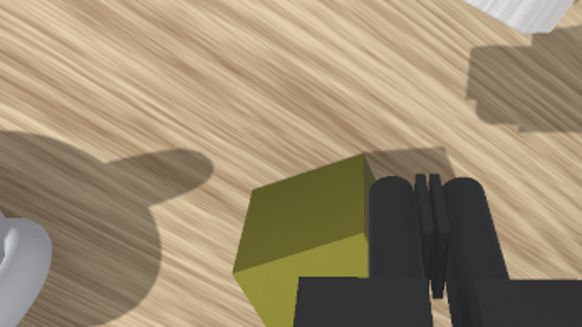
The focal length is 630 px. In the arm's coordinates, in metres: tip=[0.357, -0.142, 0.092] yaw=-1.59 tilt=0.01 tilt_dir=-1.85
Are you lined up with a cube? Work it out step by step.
Cube: pixel (302, 238)
Where the gripper would land: (409, 107)
Offset right in the picture: about -0.027 m
Offset up in the picture: about -0.021 m
Picture right, in the arm's axes = (cos(yaw), sin(yaw)) = (cos(-1.59), sin(-1.59)) = (-0.019, -1.000)
Picture up, in the arm's axes = (-sin(yaw), cos(yaw)) = (1.000, -0.019)
Move = offset right * picture right + offset up * picture up = -0.027 * (-0.019, -1.000) + (-0.021) * (1.000, -0.019) = (-0.020, 0.027) m
Goal = tip + move = (0.357, -0.142) + (-0.020, 0.027) = (0.337, -0.115) m
Distance to move = sqrt((-0.020)^2 + 0.027^2) = 0.034 m
Lined up (within 0.02 m)? 0.034 >= 0.02, so no
